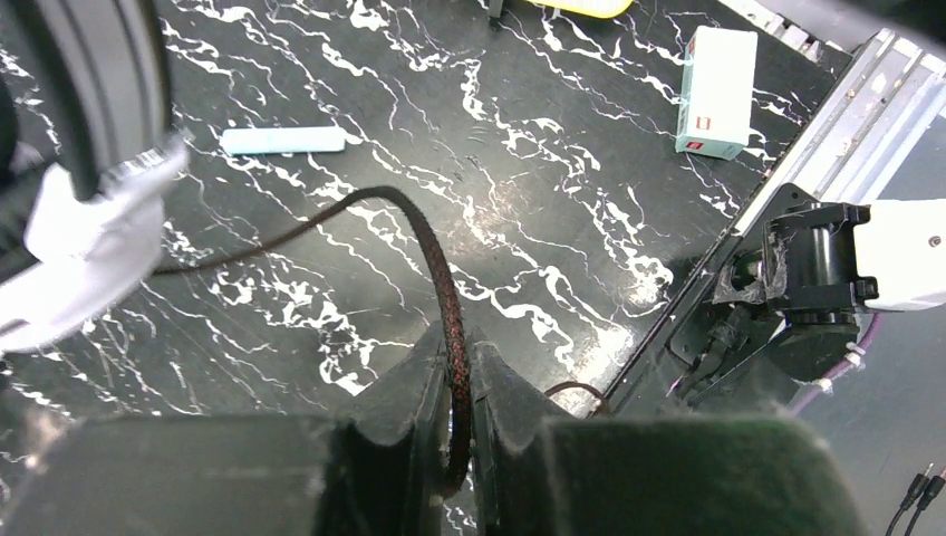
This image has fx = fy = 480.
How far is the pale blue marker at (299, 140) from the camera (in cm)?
46.8
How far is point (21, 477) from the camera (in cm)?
43.5
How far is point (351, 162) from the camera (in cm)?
47.3
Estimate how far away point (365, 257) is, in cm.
45.8
